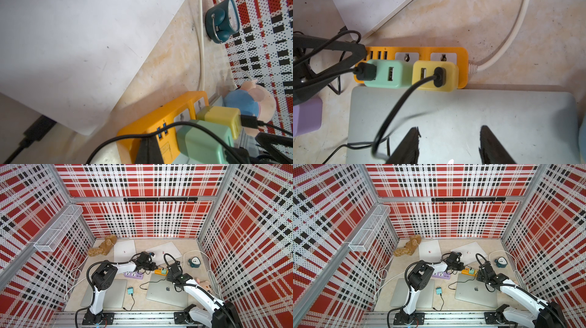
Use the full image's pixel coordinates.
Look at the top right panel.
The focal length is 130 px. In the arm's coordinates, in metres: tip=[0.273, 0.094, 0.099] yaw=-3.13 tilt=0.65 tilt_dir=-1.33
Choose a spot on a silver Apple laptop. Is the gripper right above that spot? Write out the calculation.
Silver Apple laptop: at (520, 130)
Spot straight below the gripper: (457, 117)
Error right in the picture ≈ 0.076 m
Error up in the picture ≈ -0.012 m
Picture right, in the arm's axes = (cos(yaw), sin(yaw)) = (cos(-3.13), sin(-3.13)) = (-1.000, -0.012)
Picture up, in the arm's axes = (-sin(yaw), cos(yaw)) = (0.012, -1.000)
Move = error right × picture right + error up × picture up = 0.076 × (-1.000, -0.012) + (-0.012) × (0.012, -1.000) = (-0.076, 0.011) m
Goal = tip + move = (0.273, 0.094) + (-0.076, 0.011) = (0.197, 0.105) m
Distance to move = √((-0.076)² + 0.011²) = 0.077 m
Lined up (within 0.02 m)? 0.077 ≥ 0.02, so no
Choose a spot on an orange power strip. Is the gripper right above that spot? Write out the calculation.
Orange power strip: at (461, 55)
Spot straight below the gripper: (457, 117)
Error right in the picture ≈ 0.008 m
Error up in the picture ≈ 0.072 m
Picture right, in the arm's axes = (cos(yaw), sin(yaw)) = (cos(-3.13), sin(-3.13)) = (-1.000, -0.012)
Picture up, in the arm's axes = (-sin(yaw), cos(yaw)) = (0.012, -1.000)
Move = error right × picture right + error up × picture up = 0.008 × (-1.000, -0.012) + 0.072 × (0.012, -1.000) = (-0.007, -0.072) m
Goal = tip + move = (0.273, 0.094) + (-0.007, -0.072) = (0.266, 0.022) m
Distance to move = √((-0.007)² + (-0.072)²) = 0.072 m
Lined up (within 0.02 m)? 0.072 ≥ 0.02, so no
